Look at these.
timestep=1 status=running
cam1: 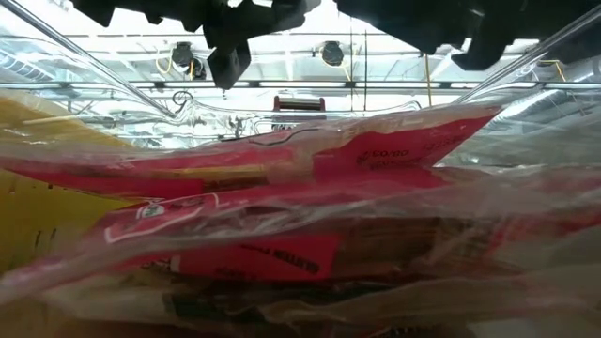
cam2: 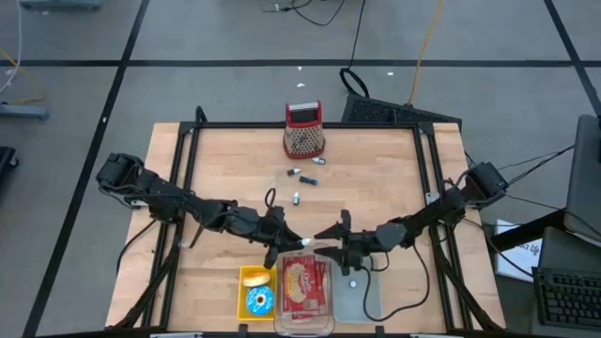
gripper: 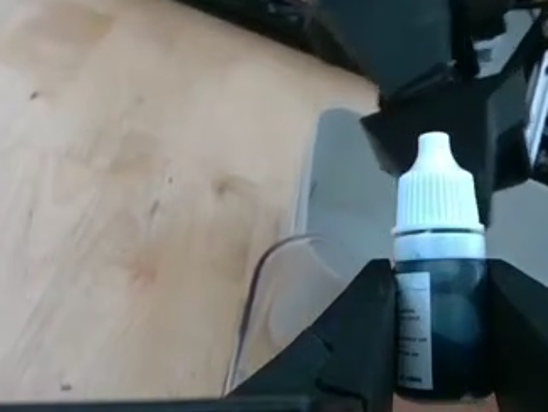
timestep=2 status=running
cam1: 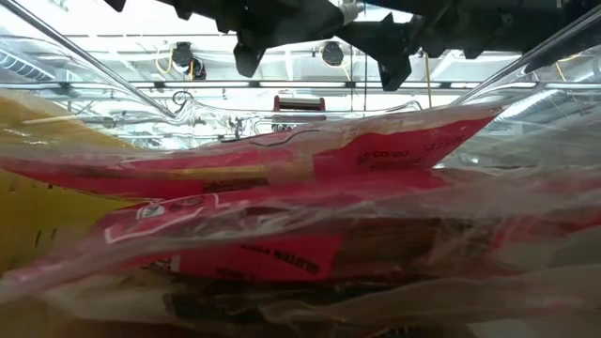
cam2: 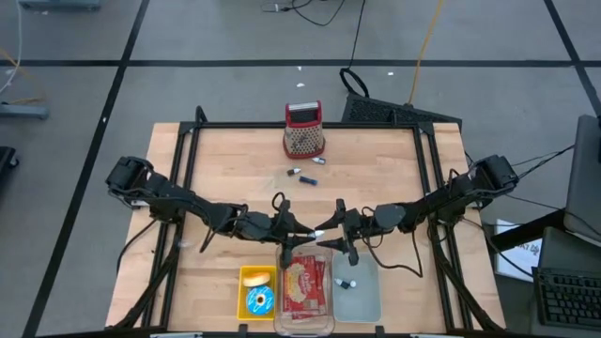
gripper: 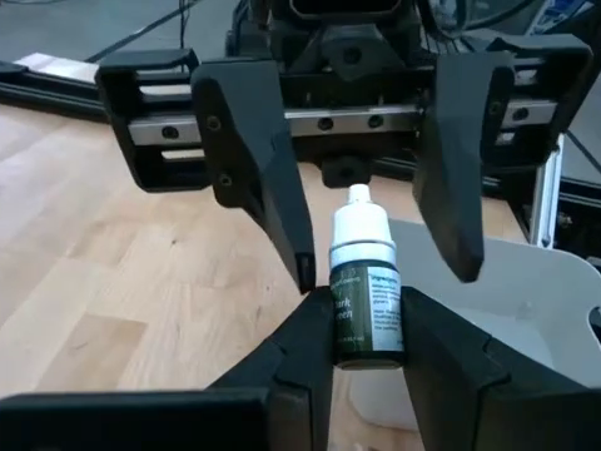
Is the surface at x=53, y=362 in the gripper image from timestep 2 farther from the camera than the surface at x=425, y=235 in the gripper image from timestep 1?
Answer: Yes.
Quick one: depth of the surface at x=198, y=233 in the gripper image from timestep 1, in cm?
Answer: Roughly 34.5 centimetres.
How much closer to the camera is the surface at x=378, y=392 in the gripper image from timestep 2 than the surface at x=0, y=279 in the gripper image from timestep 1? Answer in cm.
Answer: 4.2 centimetres.
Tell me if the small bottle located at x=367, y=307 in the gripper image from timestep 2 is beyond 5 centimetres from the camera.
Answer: Yes.
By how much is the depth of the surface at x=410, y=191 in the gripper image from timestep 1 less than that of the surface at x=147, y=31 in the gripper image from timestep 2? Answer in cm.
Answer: 333.2 centimetres.
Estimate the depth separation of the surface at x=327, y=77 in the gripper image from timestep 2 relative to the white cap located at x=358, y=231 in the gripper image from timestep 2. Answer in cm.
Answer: Roughly 5.1 centimetres.
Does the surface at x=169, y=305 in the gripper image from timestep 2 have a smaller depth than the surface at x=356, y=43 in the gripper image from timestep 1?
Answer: No.
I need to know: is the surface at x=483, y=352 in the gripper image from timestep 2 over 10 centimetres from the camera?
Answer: No.
